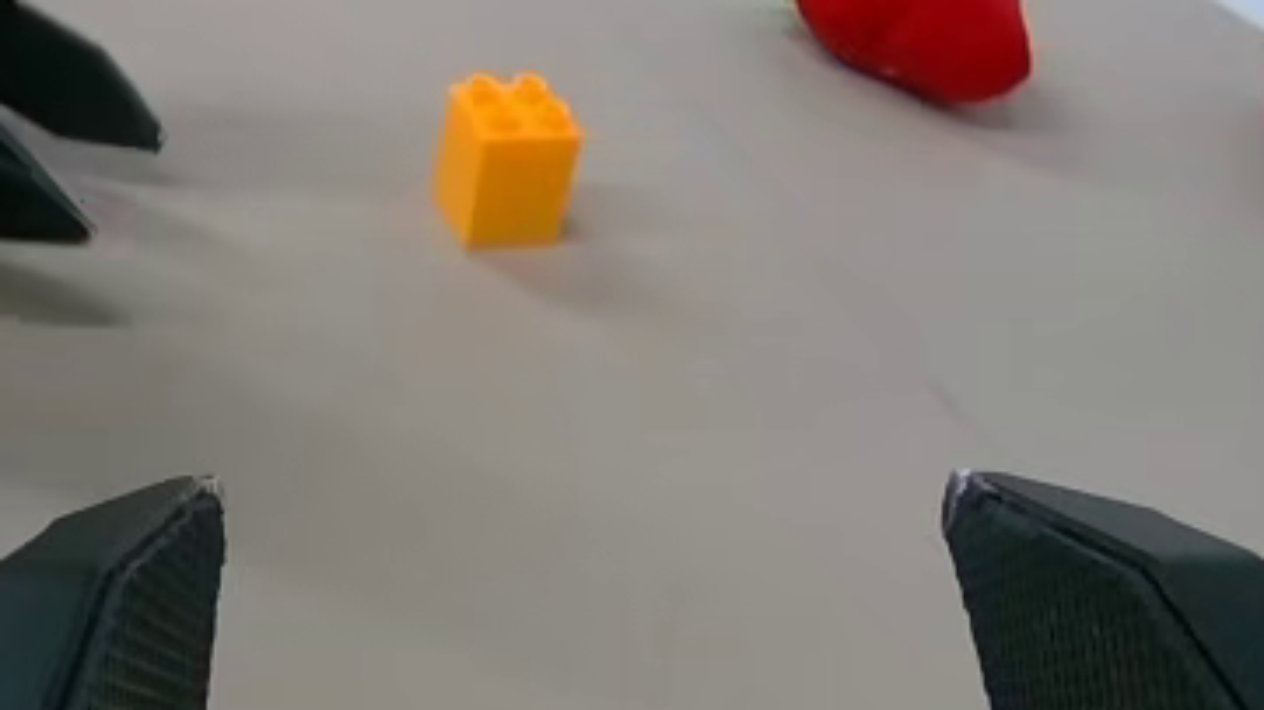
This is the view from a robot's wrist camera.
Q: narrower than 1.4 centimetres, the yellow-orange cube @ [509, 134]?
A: Nope
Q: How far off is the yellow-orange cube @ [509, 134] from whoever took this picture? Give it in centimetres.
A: 37.2 centimetres
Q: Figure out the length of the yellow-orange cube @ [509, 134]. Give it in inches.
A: 2.0 inches
